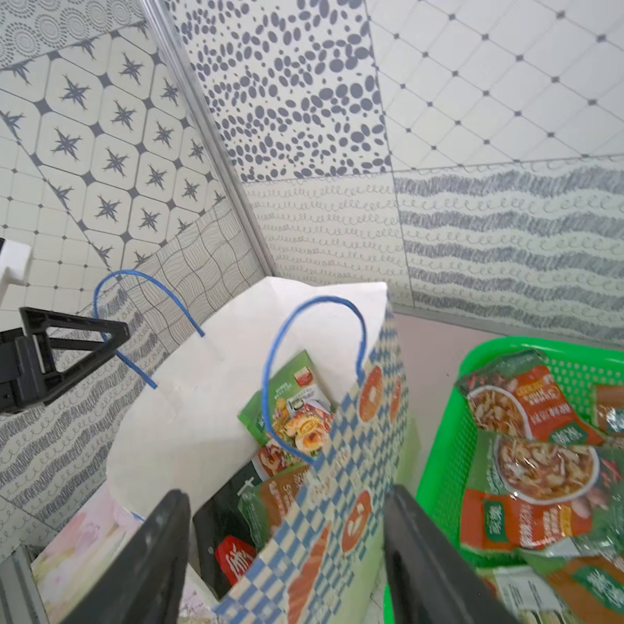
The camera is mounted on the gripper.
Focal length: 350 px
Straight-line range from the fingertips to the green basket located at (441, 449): 35 cm.
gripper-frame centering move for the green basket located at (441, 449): 17 cm to the right, 22 cm down.
